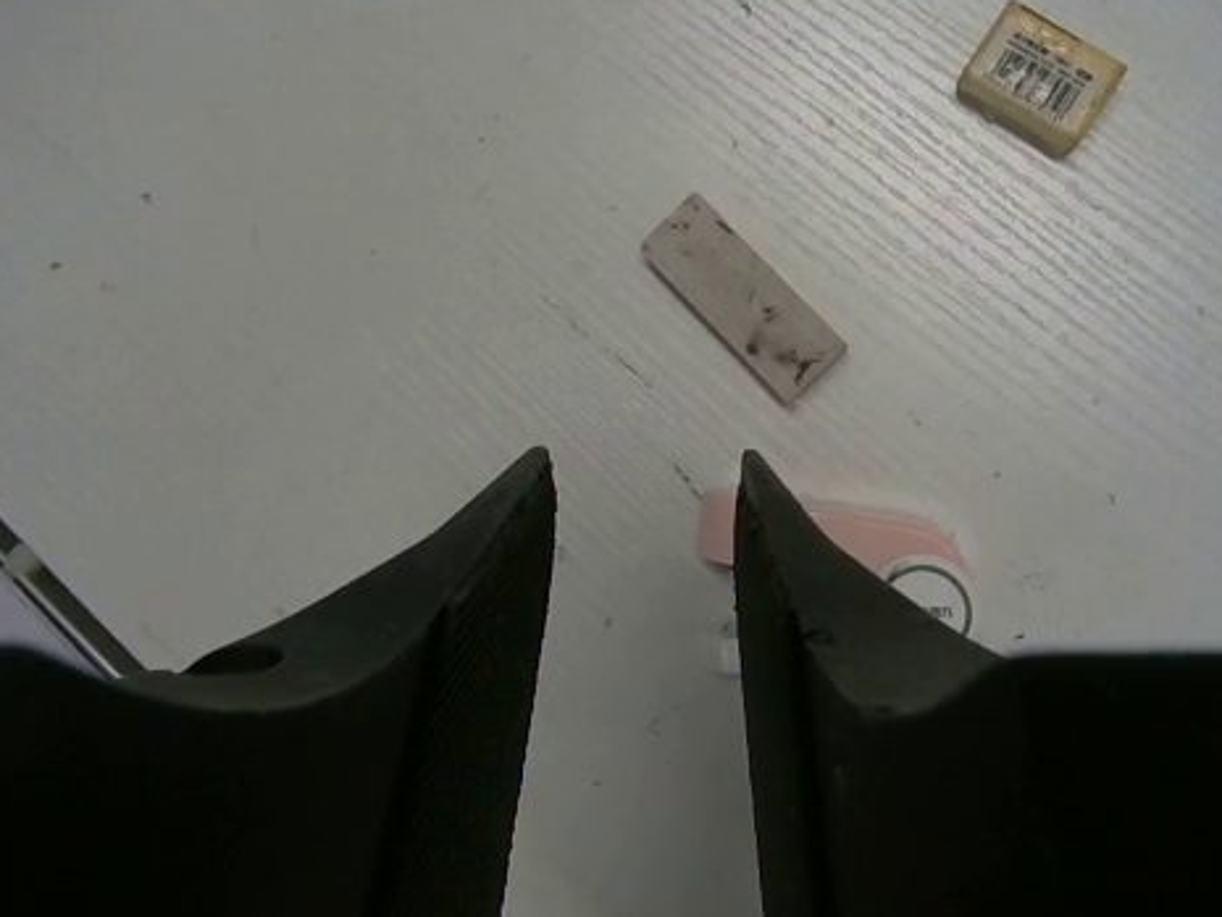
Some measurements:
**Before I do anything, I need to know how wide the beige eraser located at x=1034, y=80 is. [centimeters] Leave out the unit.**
3.2

